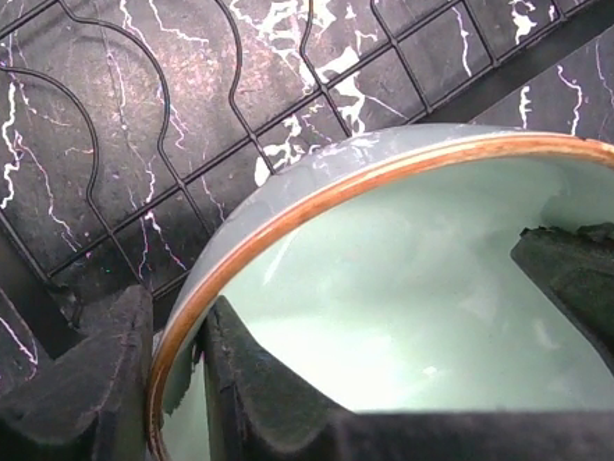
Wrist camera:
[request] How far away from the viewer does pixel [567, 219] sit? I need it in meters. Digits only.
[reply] 0.151
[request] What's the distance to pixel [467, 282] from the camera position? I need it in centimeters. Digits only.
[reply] 18.1
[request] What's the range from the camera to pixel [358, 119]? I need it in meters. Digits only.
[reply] 0.286
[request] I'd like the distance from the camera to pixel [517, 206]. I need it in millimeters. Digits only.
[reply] 159
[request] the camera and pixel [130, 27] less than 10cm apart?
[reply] no
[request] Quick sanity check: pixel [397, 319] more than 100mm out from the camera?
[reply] yes
